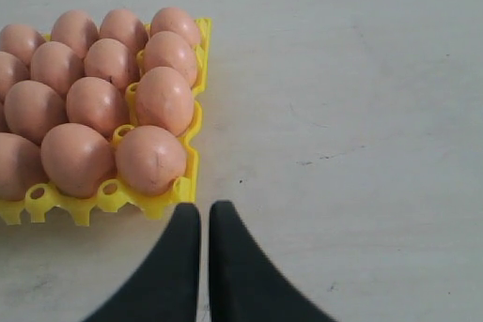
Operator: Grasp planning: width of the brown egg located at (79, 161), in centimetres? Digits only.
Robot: 4.1
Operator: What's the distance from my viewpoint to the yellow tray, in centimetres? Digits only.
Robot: 29.2
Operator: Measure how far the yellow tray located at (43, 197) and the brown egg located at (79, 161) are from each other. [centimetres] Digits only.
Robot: 3.1
